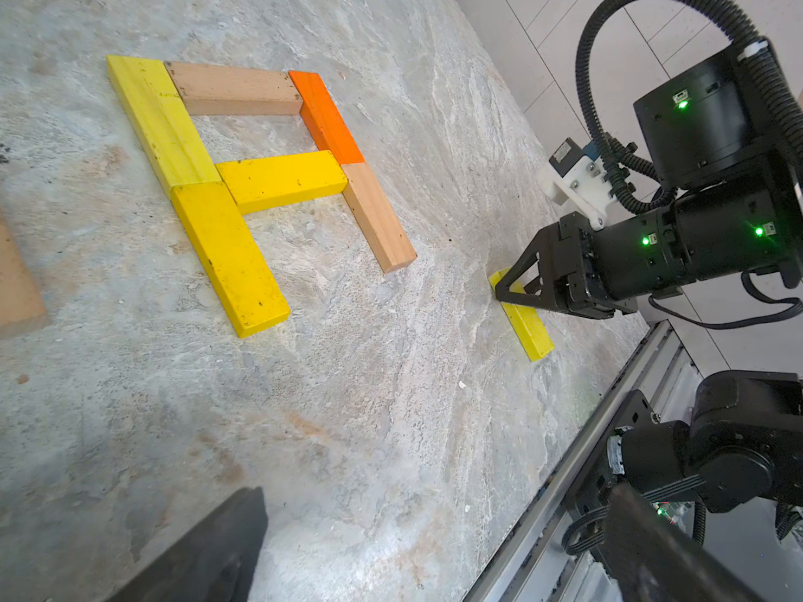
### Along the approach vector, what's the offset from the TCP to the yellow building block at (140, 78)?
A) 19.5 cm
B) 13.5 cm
A

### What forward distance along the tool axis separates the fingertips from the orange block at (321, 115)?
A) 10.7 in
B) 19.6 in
A

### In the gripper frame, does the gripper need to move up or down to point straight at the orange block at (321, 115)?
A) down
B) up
B

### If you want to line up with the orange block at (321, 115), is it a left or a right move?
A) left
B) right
A

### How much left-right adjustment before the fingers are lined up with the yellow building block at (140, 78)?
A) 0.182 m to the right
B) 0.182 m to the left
B

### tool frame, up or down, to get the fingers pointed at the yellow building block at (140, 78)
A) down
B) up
B

